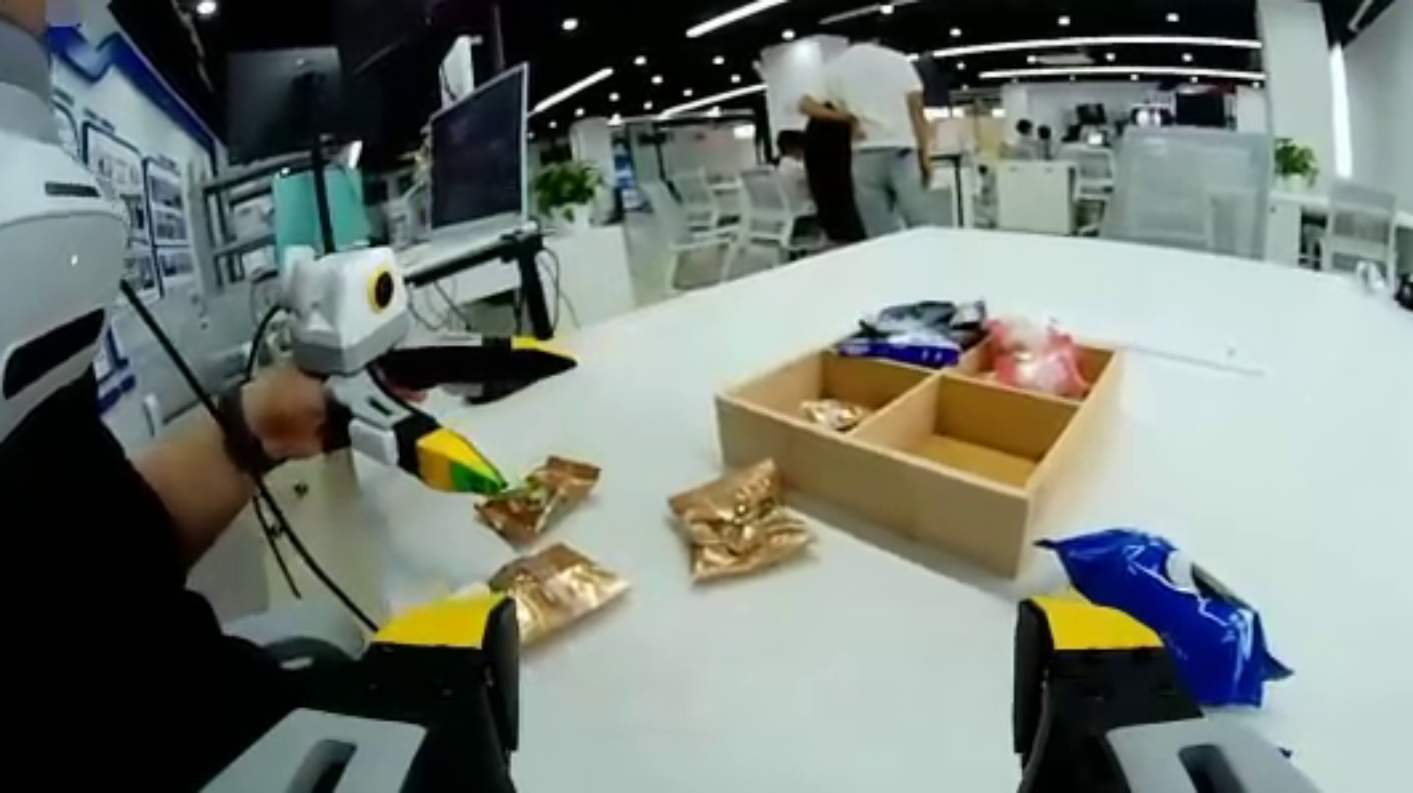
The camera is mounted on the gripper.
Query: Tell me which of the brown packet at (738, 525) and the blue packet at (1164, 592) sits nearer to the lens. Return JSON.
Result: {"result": "blue packet"}
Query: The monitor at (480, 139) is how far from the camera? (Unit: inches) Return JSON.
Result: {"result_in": 30.2}
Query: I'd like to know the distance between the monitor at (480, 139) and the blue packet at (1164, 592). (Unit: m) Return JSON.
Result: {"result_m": 0.961}
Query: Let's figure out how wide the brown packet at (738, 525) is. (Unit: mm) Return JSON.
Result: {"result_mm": 52}
